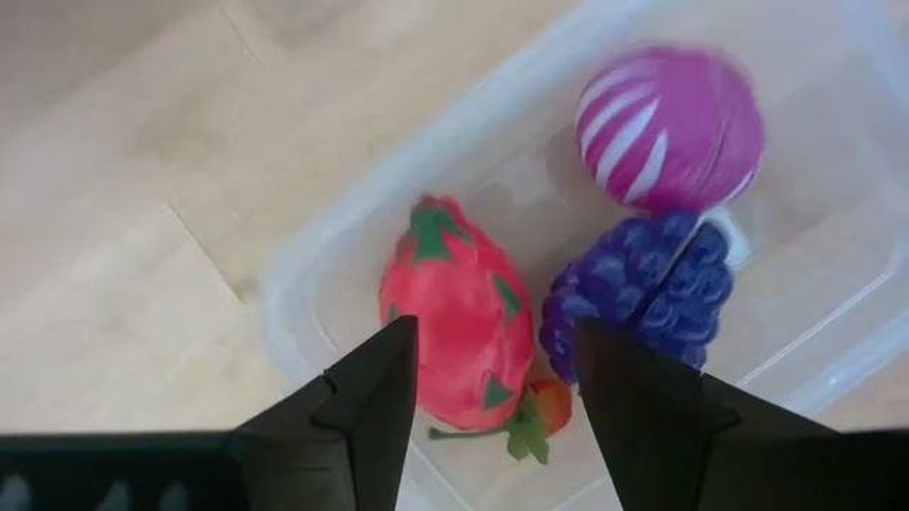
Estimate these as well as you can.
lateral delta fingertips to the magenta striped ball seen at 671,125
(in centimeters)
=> To line the gripper up with the magenta striped ball seen at 671,125, it needs to move 4.4 centimeters to the right.
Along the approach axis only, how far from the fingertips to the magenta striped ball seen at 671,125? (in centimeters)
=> In the gripper's forward direction, the gap from the tips to the magenta striped ball seen at 671,125 measures 2.6 centimeters.
